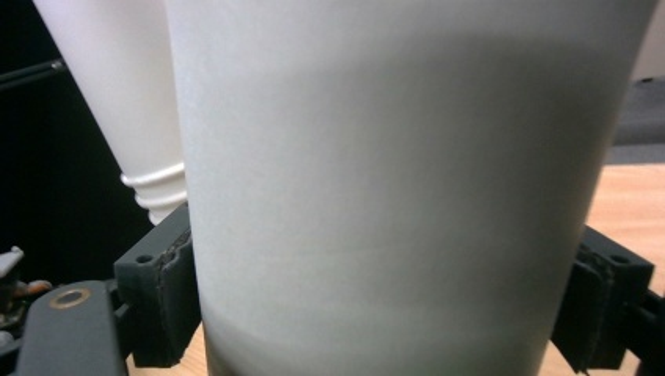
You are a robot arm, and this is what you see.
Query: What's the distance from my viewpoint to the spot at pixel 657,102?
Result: approximately 1.561 m
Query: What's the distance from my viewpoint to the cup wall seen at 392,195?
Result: approximately 0.046 m
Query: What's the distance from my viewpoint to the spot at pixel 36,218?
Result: approximately 1.123 m
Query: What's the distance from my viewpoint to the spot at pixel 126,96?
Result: approximately 0.173 m
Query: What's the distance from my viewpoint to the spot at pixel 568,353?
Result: approximately 0.073 m
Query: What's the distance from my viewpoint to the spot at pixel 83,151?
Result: approximately 1.205 m
